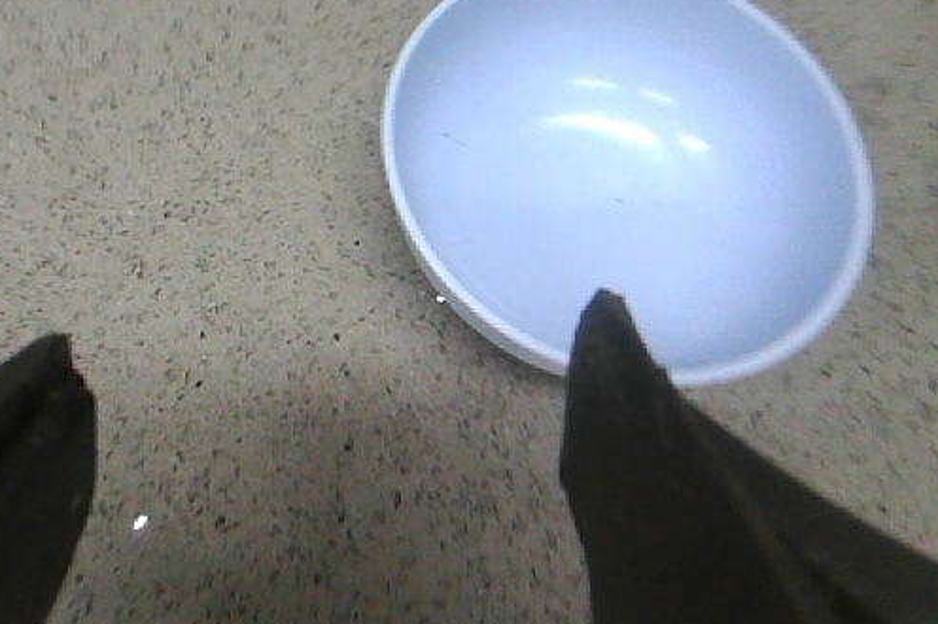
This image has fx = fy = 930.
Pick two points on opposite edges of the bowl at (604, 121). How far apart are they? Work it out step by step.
Physical size ≈ 13.3 cm
Edge pixels: (382, 142), (873, 193)
Size in pixels = √((873 − 382)² + (193 − 142)²) = 494 px
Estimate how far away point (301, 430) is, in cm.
27.1
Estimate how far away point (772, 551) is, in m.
0.07
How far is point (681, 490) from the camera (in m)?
0.09
